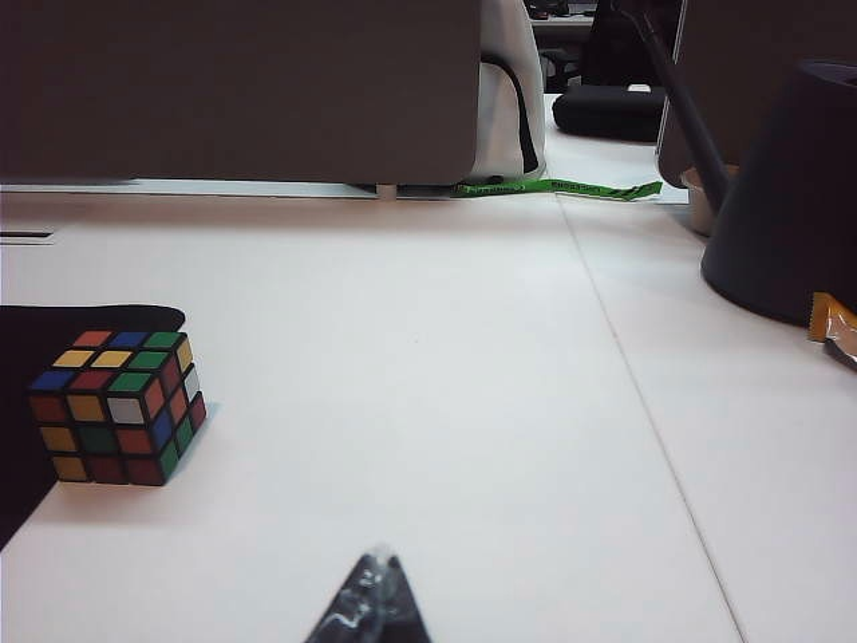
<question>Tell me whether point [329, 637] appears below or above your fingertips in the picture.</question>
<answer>Below.</answer>
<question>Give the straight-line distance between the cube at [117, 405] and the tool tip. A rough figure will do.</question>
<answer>24 cm.</answer>
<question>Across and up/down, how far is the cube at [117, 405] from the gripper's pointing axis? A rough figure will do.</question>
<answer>Left by 14 cm, down by 10 cm.</answer>
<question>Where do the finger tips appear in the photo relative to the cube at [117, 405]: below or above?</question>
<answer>Below.</answer>
